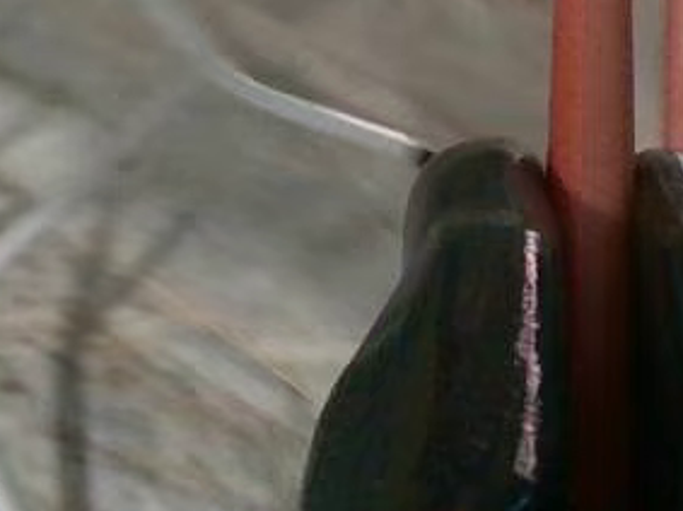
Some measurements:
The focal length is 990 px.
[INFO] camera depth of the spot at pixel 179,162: 99.3 cm
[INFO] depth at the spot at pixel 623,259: 7.7 cm
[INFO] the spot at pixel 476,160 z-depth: 8.5 cm
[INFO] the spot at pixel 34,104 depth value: 103.9 cm
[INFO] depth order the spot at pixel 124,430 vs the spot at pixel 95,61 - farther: The spot at pixel 95,61
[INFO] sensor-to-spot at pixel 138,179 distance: 99.1 cm
